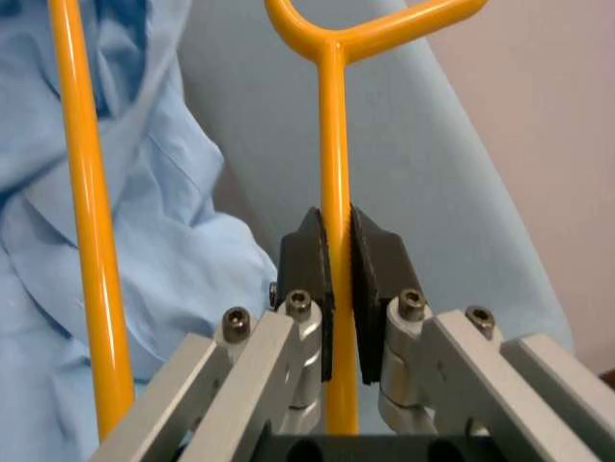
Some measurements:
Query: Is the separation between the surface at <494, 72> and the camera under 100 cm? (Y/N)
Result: Y
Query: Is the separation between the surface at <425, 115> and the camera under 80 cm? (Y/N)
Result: Y
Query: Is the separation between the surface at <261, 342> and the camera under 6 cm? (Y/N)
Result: N
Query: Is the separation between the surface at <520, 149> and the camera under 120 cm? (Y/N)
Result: Y
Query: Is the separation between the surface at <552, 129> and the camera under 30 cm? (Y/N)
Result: N
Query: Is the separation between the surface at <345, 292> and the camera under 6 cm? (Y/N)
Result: N
